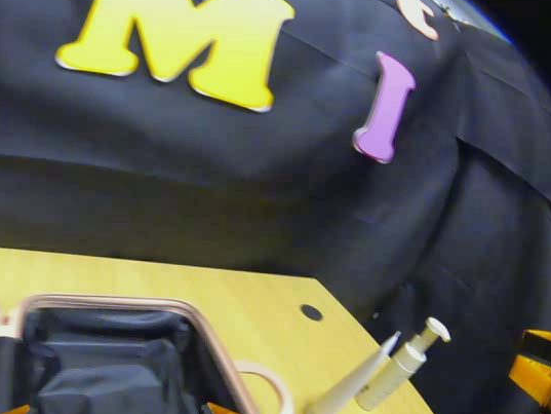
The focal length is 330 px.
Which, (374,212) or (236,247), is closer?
(236,247)

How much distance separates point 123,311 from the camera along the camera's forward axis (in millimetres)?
308

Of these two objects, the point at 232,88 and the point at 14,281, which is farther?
the point at 232,88

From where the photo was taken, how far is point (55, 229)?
0.409 m

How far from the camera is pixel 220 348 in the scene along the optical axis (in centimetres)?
30.3

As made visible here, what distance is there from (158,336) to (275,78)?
1.583 ft

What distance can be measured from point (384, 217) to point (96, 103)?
69.4 cm

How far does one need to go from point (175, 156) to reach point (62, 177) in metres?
0.174

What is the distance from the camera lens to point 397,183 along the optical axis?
79.5cm

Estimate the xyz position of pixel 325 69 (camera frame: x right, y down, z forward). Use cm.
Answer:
(12.5, -29.2, 57.1)

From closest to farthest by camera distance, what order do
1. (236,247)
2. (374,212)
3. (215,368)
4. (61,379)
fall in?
(61,379), (215,368), (236,247), (374,212)

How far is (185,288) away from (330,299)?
384mm

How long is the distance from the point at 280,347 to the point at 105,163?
1.353 feet

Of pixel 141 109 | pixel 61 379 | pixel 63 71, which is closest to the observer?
pixel 61 379

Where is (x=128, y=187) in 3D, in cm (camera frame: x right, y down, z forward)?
(-21.5, -3.8, 45.3)

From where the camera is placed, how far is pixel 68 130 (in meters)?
0.372

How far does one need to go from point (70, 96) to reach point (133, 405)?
17.37 inches

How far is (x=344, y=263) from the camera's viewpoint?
32.03 inches

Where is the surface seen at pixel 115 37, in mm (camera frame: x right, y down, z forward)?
(-180, -286, 368)

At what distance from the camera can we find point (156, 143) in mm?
451

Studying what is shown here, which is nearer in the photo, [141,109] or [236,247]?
[141,109]

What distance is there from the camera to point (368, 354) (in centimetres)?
58.4

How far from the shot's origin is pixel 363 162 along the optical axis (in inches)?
27.99
